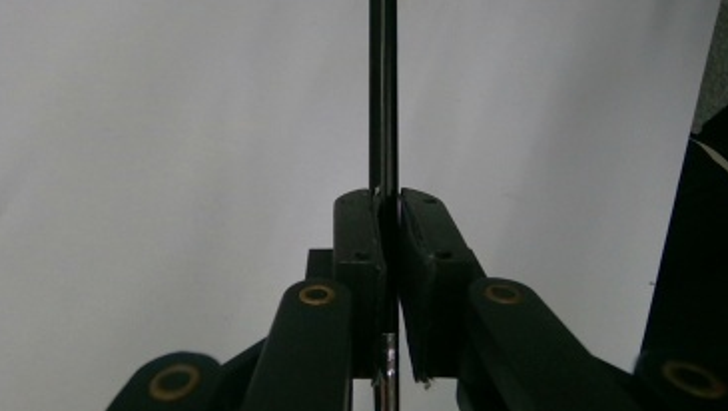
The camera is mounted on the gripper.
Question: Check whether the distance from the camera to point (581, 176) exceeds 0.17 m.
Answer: Yes.

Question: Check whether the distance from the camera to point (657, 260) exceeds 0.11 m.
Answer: Yes.

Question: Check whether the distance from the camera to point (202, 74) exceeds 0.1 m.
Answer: Yes.

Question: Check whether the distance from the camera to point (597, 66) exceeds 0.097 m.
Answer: Yes.

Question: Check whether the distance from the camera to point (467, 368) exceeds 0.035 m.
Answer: Yes.

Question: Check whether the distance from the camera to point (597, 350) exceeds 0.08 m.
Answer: Yes.

